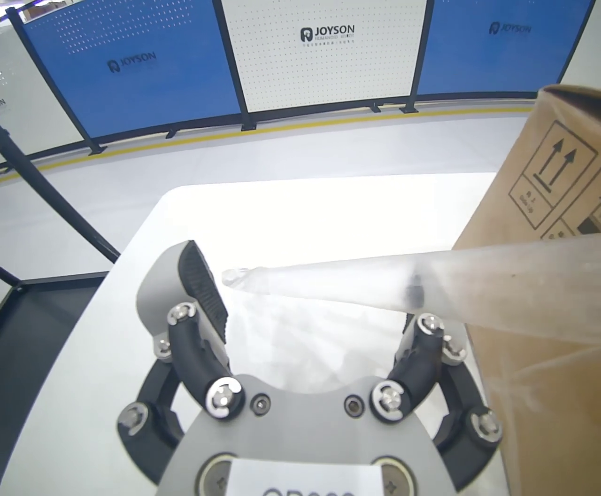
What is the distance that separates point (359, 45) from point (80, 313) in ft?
7.30

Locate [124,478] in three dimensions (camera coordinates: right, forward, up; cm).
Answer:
(-12.8, 14.0, -16.2)

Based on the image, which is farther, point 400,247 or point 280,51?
point 280,51

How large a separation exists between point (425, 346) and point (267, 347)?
0.485 feet

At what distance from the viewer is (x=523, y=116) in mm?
1820

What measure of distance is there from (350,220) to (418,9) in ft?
7.12

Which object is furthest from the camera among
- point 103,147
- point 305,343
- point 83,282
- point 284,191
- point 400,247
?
point 103,147

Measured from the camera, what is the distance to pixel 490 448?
0.06 meters

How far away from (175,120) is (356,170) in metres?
1.66

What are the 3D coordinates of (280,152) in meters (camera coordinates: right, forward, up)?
(-0.191, 1.670, 0.717)

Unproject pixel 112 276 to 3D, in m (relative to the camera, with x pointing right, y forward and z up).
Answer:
(-0.227, 0.253, -0.033)

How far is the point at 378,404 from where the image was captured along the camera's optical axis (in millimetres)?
60

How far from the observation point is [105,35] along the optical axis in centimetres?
139.2

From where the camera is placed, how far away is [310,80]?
5.819 feet

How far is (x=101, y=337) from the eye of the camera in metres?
0.21

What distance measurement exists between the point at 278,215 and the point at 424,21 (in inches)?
87.26

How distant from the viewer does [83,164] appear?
1846mm

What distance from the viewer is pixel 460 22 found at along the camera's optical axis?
1503mm

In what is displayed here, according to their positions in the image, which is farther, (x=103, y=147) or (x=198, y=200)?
(x=103, y=147)

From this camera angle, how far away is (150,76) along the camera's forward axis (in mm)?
1630

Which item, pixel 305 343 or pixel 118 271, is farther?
pixel 118 271

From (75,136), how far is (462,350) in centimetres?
297.7

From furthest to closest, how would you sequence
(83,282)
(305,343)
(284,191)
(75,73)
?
(75,73) → (83,282) → (284,191) → (305,343)
